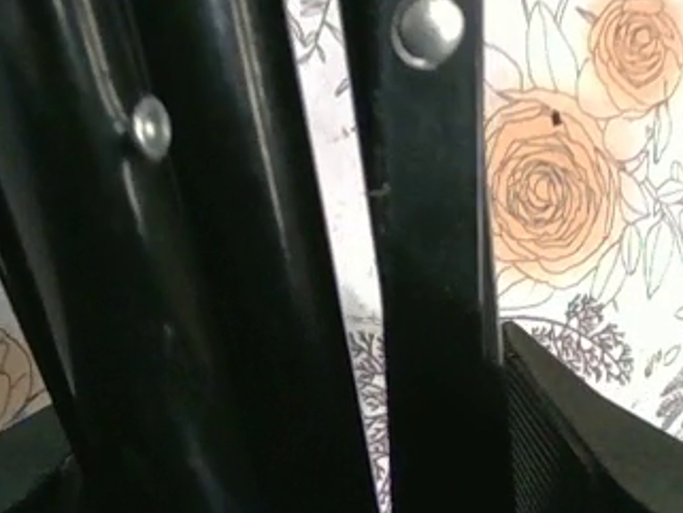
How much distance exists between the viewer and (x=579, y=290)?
197 millimetres

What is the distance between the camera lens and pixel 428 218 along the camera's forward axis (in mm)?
81

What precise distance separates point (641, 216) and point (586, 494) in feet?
0.440

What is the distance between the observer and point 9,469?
0.086 metres

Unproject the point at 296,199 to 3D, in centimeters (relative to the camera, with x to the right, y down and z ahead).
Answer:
(-0.3, -0.5, 7.3)

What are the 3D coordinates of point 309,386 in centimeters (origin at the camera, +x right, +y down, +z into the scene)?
(-0.3, 1.1, 7.8)

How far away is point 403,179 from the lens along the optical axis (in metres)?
0.079

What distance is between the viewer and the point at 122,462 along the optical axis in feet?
0.246

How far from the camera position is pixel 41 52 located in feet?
0.197

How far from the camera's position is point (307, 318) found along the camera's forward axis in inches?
3.01

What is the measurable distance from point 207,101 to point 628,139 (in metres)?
0.156

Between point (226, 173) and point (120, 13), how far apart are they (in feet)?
0.046

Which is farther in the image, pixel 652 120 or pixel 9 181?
pixel 652 120

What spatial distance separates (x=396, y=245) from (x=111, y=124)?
0.095 feet

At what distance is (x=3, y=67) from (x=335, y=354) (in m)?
0.036

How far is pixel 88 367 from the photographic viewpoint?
0.071 metres

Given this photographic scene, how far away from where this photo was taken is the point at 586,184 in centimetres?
19.9

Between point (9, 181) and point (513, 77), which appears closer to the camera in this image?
point (9, 181)

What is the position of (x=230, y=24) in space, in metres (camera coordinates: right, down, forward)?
(-0.008, -0.017, 0.066)
